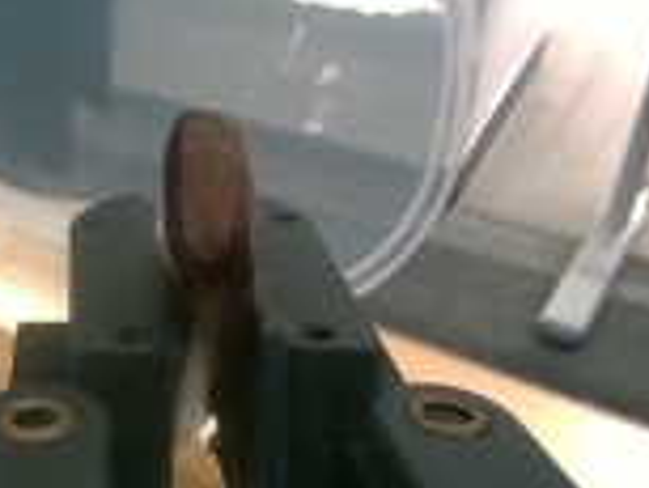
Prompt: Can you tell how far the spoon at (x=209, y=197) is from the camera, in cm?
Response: That's 8.7 cm.

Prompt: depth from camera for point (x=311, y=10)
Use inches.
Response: Close to 8.2 in.

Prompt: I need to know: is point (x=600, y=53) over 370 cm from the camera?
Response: no

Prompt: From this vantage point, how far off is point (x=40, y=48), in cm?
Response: About 24.1 cm from the camera.

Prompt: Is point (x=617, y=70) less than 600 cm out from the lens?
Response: yes

